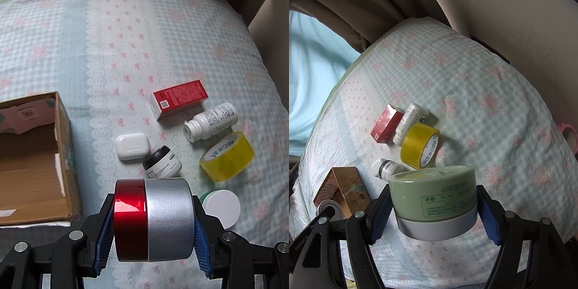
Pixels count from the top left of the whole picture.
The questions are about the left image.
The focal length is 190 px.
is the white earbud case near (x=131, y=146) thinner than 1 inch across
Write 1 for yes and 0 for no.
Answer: 0
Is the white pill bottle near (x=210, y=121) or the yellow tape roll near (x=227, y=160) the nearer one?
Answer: the yellow tape roll
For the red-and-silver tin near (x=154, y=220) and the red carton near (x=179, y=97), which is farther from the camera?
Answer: the red carton
